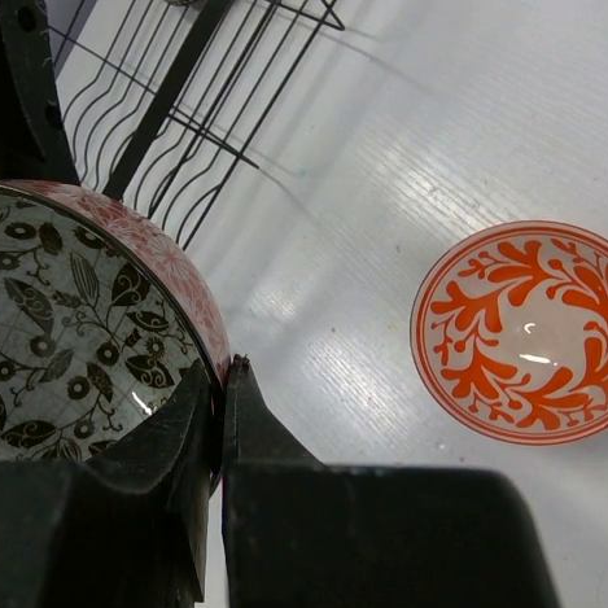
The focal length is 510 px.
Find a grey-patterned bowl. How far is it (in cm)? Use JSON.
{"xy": [36, 318], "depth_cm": 17.5}
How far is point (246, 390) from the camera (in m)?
0.116
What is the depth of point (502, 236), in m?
0.271
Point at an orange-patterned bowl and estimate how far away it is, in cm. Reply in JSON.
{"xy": [529, 323], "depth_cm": 29.6}
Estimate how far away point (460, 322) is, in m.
0.308
